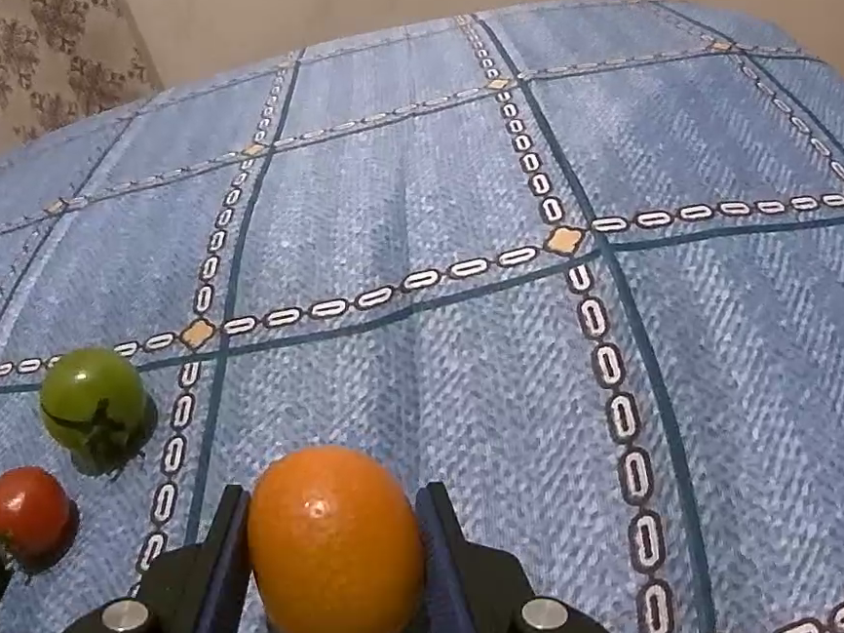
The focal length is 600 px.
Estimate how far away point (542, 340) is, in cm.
15.6
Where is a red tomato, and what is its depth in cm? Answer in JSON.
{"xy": [23, 507], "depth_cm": 15.0}
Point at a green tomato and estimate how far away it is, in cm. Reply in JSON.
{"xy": [94, 402], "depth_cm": 16.5}
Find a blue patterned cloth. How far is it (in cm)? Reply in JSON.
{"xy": [613, 270], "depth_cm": 16.1}
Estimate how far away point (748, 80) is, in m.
0.209
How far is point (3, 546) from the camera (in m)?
0.155
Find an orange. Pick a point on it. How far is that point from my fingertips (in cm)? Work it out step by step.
Where the fingertips would meet: pixel (340, 513), depth ≈ 12.9 cm
Orange: pixel (331, 525), depth ≈ 9.7 cm
Forward = object depth - fingertip depth = 9.7 - 12.9 = -3.2 cm
Right of the fingertips ≈ -0.2 cm
Down from the fingertips ≈ -0.7 cm
Total distance = √(forward² + right² + down²) = √((-3.2)² + (-0.2)² + (-0.7)²) = 3.3 cm
